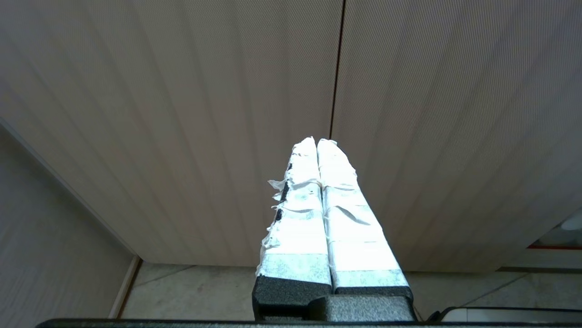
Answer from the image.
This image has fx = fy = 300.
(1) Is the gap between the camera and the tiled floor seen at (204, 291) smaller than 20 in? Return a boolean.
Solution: False
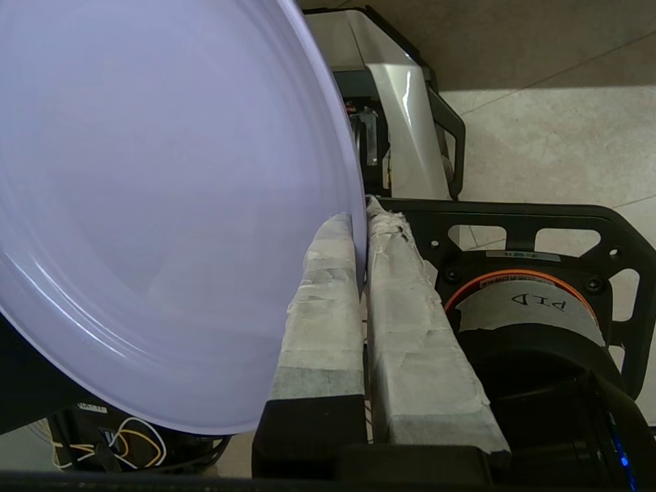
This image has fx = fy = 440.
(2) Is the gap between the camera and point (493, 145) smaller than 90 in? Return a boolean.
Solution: True
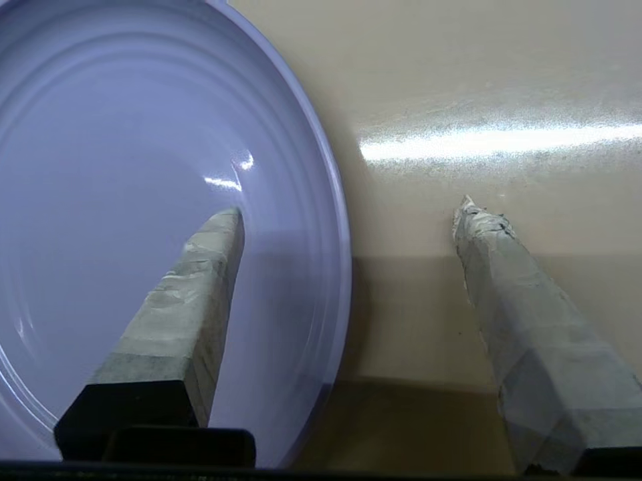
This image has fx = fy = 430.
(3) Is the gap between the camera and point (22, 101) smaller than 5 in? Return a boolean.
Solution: False
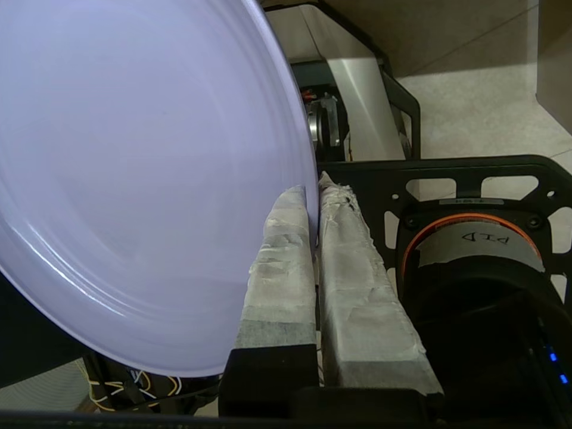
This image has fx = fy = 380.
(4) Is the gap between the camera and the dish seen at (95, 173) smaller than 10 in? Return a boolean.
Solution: True
